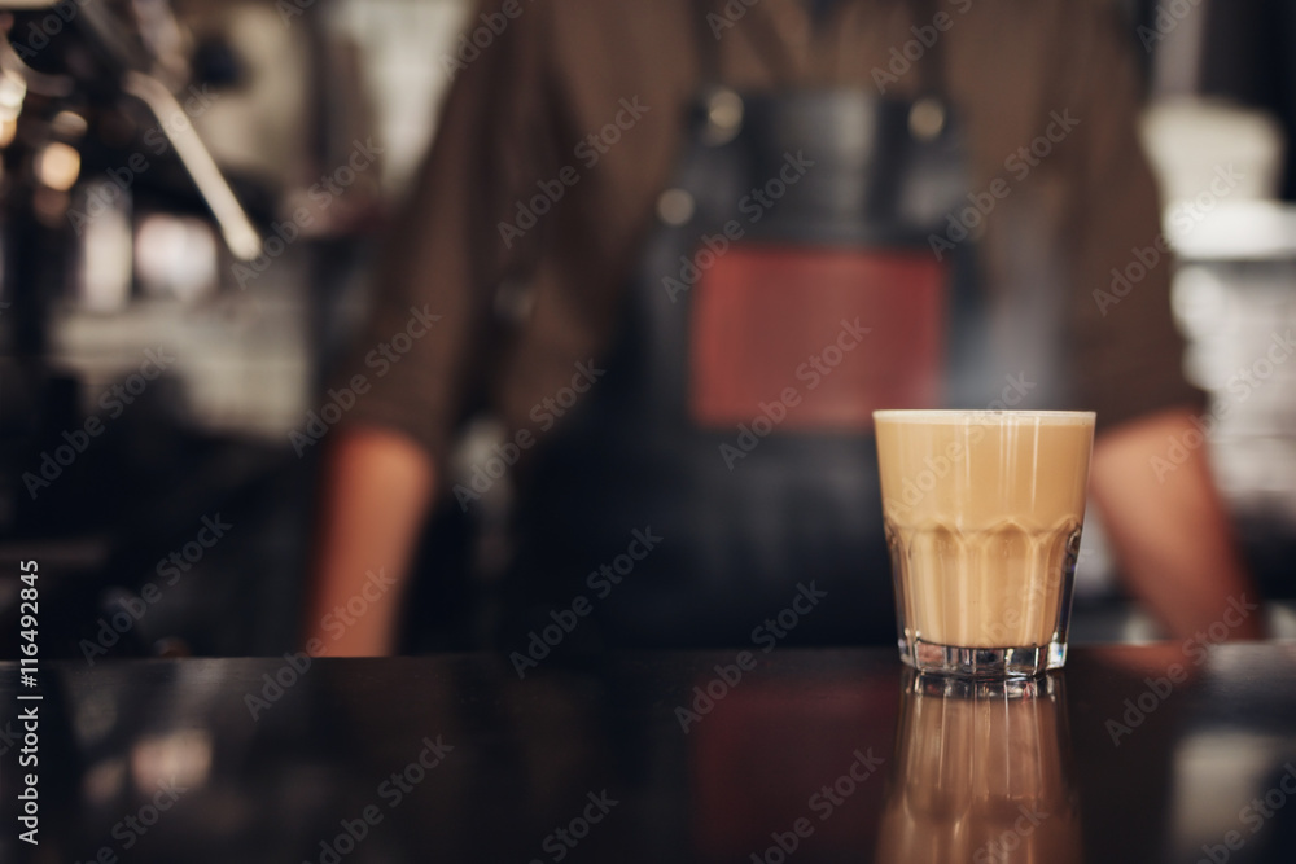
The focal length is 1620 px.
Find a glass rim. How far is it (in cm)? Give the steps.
Pixel: (980, 413)
Endpoints: (874, 413), (1097, 413)
Size in the image = 1097 - 874 = 223 px
Real size ≈ 8.0 cm
Distance from the camera = focal length · real size / size in the image = 1620 · 8.0 / 223 = 58.1 cm
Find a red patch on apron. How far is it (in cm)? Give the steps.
Pixel: (814, 336)
Endpoints: (690, 349), (944, 323)
Size in the image = √((944 - 690)² + (349 - 323)²) = 255 px
Real size ≈ 16.2 cm
Distance from the camera = focal length · real size / size in the image = 1620 · 16.2 / 255 = 102.9 cm
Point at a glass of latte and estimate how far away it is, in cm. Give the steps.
Pixel: (983, 535)
Endpoints: (983, 411), (985, 675)
Size in the image = √((985 - 983)² + (675 - 411)²) = 264 px
Real size ≈ 9.5 cm
Distance from the camera = focal length · real size / size in the image = 1620 · 9.5 / 264 = 58.3 cm
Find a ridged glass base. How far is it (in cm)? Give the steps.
Pixel: (983, 659)
Endpoints: (900, 657), (1065, 662)
Size in the image = √((1065 - 900)² + (662 - 657)²) = 165 px
Real size ≈ 5.9 cm
Distance from the camera = focal length · real size / size in the image = 1620 · 5.9 / 165 = 57.9 cm
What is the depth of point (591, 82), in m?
1.061
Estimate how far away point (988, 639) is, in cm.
57.7
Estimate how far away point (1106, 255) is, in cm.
106.7
